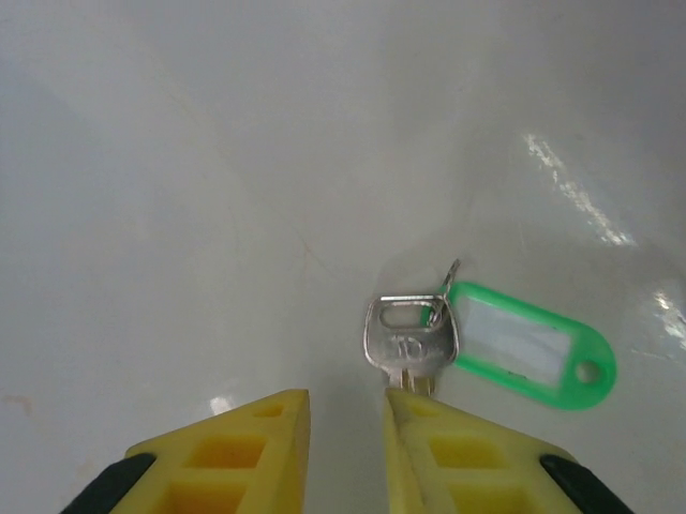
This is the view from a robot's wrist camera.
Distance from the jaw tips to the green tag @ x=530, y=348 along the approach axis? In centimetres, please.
1.7cm.
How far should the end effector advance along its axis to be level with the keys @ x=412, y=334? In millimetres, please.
23mm.
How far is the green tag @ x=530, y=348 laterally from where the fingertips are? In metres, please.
0.047m to the right.
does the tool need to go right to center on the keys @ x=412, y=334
Yes.
